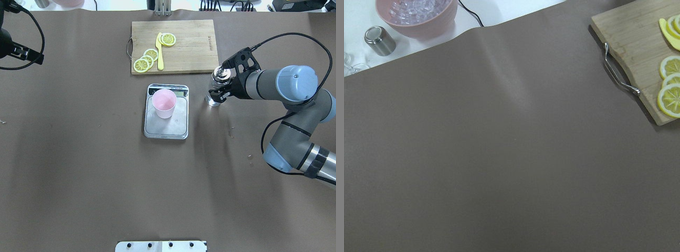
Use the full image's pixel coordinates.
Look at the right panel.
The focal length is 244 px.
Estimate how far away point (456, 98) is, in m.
0.457
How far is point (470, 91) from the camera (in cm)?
45.9
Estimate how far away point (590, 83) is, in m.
0.439
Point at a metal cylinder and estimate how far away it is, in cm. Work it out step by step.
Location: (380, 41)
Edge pixels: (371, 48), (388, 33)
Span in the image = √((388 − 371)² + (48 − 33)²) = 23 px
Physical span ≈ 5.7 cm
Distance from the camera = focal length × physical span / span in the image = 244 × 5.7 / 23 = 60.5 cm
